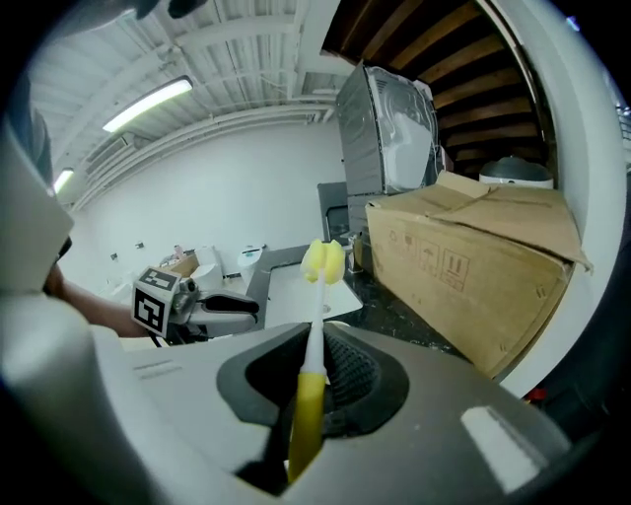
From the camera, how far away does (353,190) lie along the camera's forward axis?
1.09 metres

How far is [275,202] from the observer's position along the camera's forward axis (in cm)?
240.2

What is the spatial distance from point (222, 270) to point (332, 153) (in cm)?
292.4

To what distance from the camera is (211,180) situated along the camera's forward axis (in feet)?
6.81

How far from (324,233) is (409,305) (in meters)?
2.23

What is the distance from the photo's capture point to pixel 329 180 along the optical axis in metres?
2.48

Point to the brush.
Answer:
(308,400)

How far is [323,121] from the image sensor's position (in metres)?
2.13

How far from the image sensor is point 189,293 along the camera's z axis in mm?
193

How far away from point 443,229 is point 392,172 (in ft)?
2.14

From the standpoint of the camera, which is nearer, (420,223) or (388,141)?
(420,223)

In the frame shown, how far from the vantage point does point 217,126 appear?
159.5 cm

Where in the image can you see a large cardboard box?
(474, 265)

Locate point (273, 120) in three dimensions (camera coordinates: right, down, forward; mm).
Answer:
(-711, -2070, 1906)

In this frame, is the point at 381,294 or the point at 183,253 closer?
the point at 381,294

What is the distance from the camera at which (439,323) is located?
263 mm

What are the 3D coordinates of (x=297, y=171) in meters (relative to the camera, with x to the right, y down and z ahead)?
(-0.346, -1.323, 2.341)

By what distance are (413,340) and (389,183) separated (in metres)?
0.76
